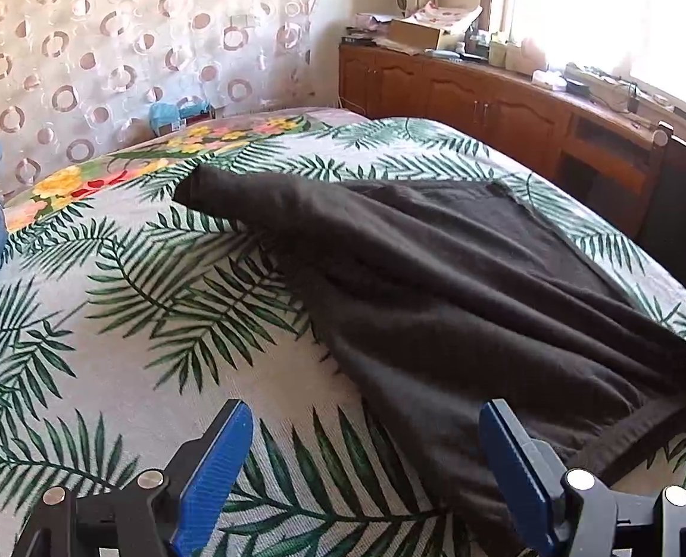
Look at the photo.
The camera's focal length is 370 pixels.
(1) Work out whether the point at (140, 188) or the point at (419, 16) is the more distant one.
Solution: point at (419, 16)
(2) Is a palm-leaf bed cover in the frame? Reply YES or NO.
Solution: YES.
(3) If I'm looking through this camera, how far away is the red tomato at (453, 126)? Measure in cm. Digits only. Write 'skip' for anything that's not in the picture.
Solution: skip
